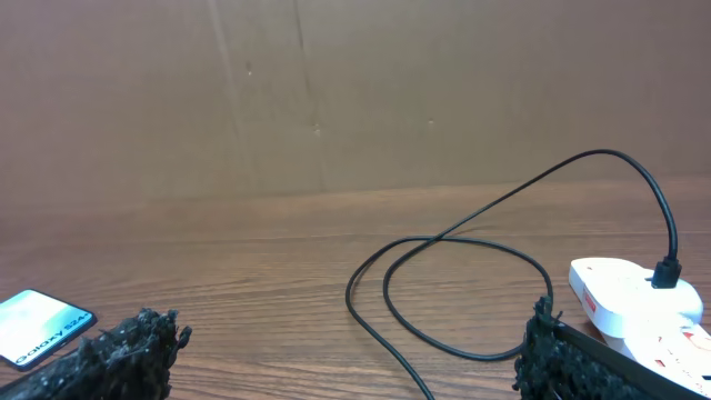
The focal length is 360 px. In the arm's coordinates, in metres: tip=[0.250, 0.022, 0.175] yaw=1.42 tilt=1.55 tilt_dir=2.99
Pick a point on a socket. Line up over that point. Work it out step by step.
Socket: pixel (638, 300)
Going straight down, the gripper lands: below the picture
Gap right in the picture ≈ 0.200 m
Gap up in the picture ≈ 0.141 m
Picture right, in the arm's axes = (cos(yaw), sin(yaw)) = (cos(1.42), sin(1.42)) = (0.150, 0.989)
Picture up, in the arm's axes = (-sin(yaw), cos(yaw)) = (-0.989, 0.150)
Move = gap right × picture right + gap up × picture up = 0.200 × (0.150, 0.989) + 0.141 × (-0.989, 0.150) = (-0.109, 0.219) m
Target = tip + move = (0.250, 0.022) + (-0.109, 0.219) = (0.141, 0.241) m
Length of the move = √((-0.109)² + 0.219²) = 0.245 m
Lined up before the move (within 0.02 m)? 0.245 ≥ 0.02, so no
